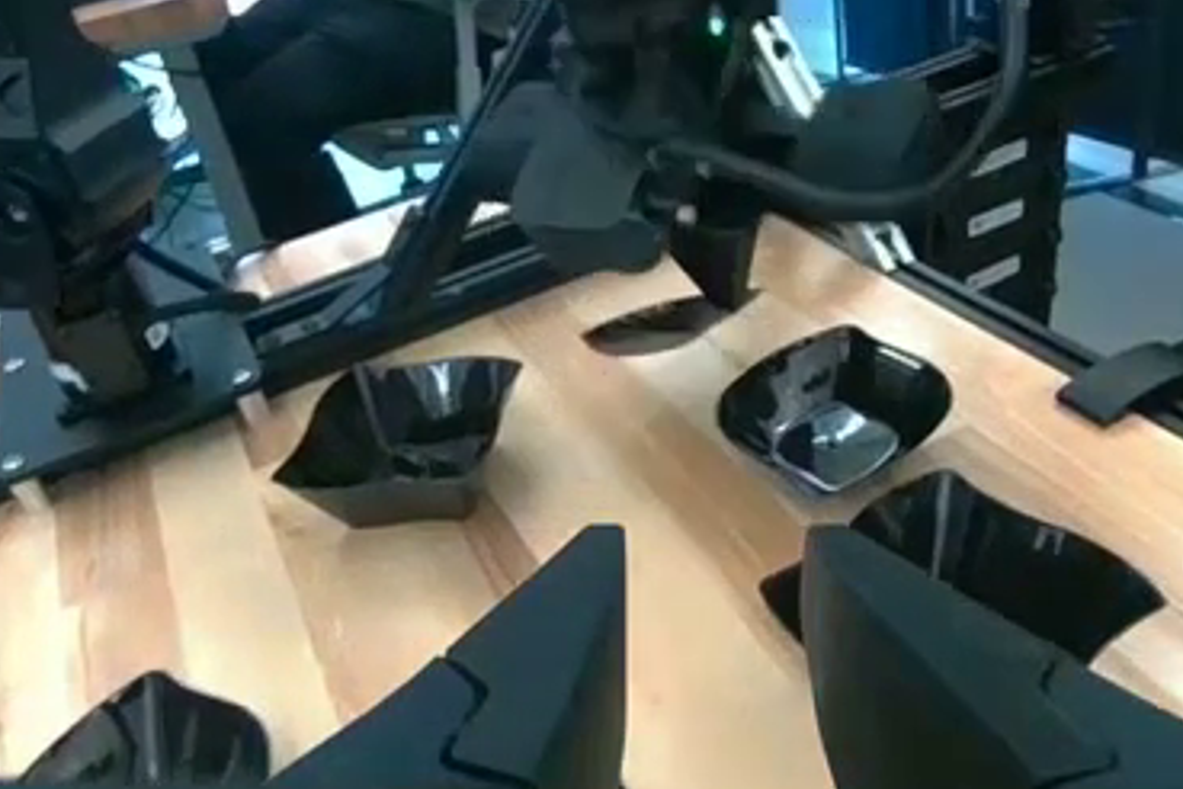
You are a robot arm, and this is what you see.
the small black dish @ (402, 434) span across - 8 cm
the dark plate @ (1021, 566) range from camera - 33 cm
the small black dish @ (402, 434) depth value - 47 cm
